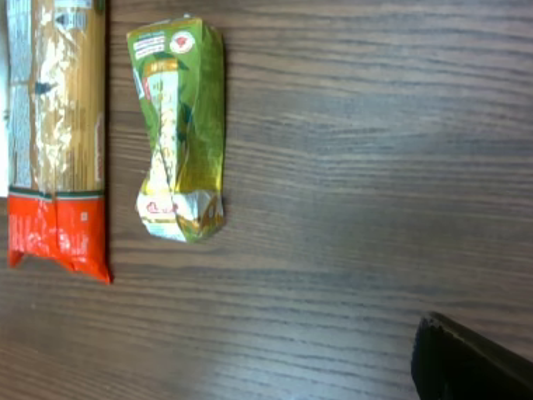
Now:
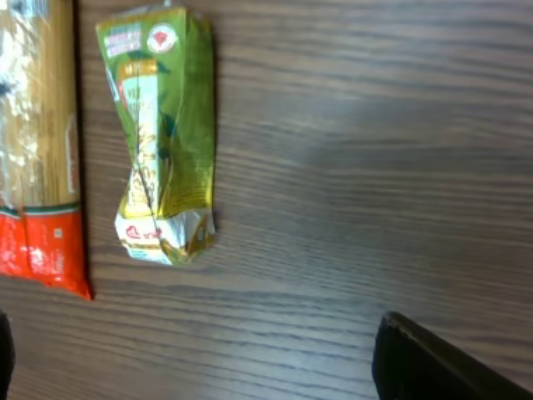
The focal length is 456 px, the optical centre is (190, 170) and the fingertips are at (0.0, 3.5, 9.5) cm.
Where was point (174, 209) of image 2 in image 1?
[189, 187]
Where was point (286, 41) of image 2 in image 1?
[285, 48]
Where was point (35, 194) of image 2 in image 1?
[66, 180]
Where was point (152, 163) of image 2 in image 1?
[171, 144]
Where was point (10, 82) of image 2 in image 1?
[50, 82]
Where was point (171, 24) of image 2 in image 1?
[190, 30]
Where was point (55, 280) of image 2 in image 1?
[79, 260]
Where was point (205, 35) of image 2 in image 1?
[217, 43]
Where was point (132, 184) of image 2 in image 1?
[154, 163]
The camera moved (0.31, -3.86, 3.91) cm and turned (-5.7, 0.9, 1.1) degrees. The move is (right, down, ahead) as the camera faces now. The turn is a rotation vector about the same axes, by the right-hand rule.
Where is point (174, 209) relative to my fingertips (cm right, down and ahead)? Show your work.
Same point in image 1: (189, 187)
Lens distortion: small
Without the rotation = (189, 187) rotated by (5.7, -0.9, -1.1) degrees = (182, 142)
Disparity in y = 142 − 209 = -67 px
Pixels from centre = 142 − 170 = -28 px
Depth = (focal length × move down − pixels from centre × move ahead) ÷ disparity = (456 × (-3.86) − (-28) × 3.91) ÷ (-67) = (-1760.16 − (-109.48)) ÷ (-67) = -1650.68 ÷ (-67) = 24.6 cm
Right of the camera = (x − centre x) × depth ÷ focal length = (174 − 190) × 24.6 ÷ 456 = -0.9 cm
Down from the camera = (y − centre y) × depth ÷ focal length = (209 − 170) × 24.6 ÷ 456 = 2.1 cm
Offset = (right, down, depth) − fingertips = (-0.9, 2.1, 24.6) − (0.0, 3.5, 9.5) = (-0.9, -1.4, 15.1) cm
Is that point where the fingertips would close? no
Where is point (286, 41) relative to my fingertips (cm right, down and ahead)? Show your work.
Same point in image 1: (285, 48)
Lens distortion: small
Without the rotation = (285, 48) rotated by (5.7, -0.9, -1.1) degrees = (278, -3)
Disparity in y = -3 − 41 = -44 px
Pixels from centre = -3 − 170 = -173 px
Depth = (focal length × move down − pixels from centre × move ahead) ÷ disparity = (456 × (-3.86) − (-173) × 3.91) ÷ (-44) = (-1760.16 − (-676.43)) ÷ (-44) = -1083.73 ÷ (-44) = 24.6 cm
Right of the camera = (x − centre x) × depth ÷ focal length = (286 − 190) × 24.6 ÷ 456 = 5.2 cm
Down from the camera = (y − centre y) × depth ÷ focal length = (41 − 170) × 24.6 ÷ 456 = -7.0 cm
Offset = (right, down, depth) − fingertips = (5.2, -7.0, 24.6) − (0.0, 3.5, 9.5) = (5.2, -10.5, 15.1) cm
Is that point where the fingertips would close? no
